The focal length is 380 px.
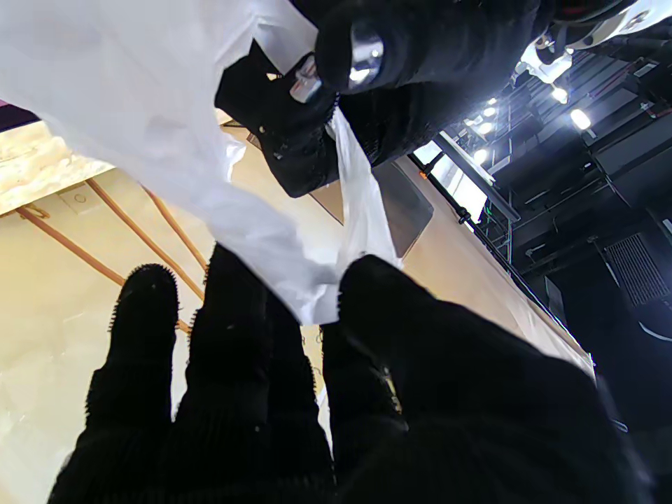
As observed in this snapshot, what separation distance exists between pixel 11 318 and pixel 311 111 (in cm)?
42.6

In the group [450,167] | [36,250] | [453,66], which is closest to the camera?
[453,66]

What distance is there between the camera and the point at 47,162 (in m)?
0.388

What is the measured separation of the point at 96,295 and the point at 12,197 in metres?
0.139

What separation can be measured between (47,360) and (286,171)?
1.274 ft

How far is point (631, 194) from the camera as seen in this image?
3.023 meters

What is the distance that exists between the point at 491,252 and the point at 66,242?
3.052ft

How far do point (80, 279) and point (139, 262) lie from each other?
0.075m

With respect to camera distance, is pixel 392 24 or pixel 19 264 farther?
pixel 19 264

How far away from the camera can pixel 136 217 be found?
1.732 feet

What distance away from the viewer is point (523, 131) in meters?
3.942

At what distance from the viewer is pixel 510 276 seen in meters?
1.017

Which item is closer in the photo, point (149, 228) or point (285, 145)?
point (285, 145)

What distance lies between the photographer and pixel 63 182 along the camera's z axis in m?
0.443

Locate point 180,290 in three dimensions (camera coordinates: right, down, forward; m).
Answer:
(-0.212, 0.052, 0.507)

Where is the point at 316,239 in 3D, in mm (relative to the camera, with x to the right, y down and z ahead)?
(-37, -23, 671)

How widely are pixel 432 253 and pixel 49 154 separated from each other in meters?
0.681

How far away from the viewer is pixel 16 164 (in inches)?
13.92

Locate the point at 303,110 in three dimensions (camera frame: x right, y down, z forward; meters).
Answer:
(-0.011, -0.046, 0.123)

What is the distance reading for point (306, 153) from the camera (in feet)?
0.448

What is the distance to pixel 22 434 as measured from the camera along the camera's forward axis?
32.5cm

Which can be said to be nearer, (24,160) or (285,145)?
(285,145)

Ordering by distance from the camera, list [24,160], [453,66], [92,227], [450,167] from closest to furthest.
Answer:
1. [453,66]
2. [24,160]
3. [92,227]
4. [450,167]
